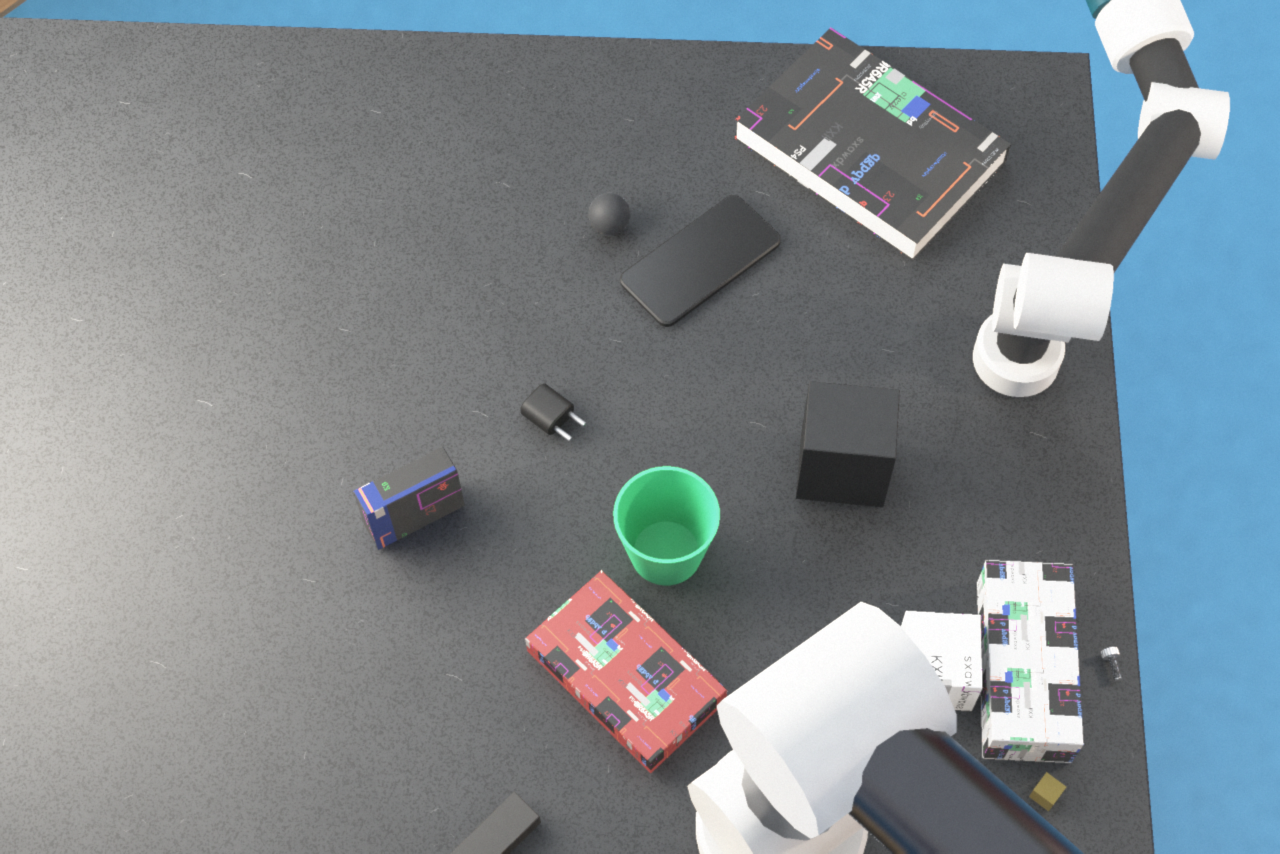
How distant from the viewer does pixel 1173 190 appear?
2571mm

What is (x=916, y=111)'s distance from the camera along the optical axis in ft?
5.785

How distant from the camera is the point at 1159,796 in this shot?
217.3cm

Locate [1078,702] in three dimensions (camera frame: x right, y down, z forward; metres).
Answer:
(0.350, 0.220, 1.469)

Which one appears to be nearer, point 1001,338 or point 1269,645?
point 1001,338

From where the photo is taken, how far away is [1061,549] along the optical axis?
5.197 feet

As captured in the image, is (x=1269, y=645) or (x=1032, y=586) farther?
(x=1269, y=645)

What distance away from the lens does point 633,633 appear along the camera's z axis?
1519 mm

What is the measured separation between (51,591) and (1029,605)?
2.708 ft

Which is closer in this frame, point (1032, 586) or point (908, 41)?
point (1032, 586)

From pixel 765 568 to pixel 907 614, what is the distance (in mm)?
140

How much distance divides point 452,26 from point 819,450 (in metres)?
1.407

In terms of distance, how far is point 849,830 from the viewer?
4.488 feet

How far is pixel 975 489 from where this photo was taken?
161.1 cm

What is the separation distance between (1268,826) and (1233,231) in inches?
32.91

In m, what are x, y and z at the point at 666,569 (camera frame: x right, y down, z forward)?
(0.022, 0.118, 1.516)

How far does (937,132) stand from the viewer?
175.2 cm

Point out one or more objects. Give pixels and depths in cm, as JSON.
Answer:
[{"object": "box", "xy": [848, 444], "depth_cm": 152.3}]
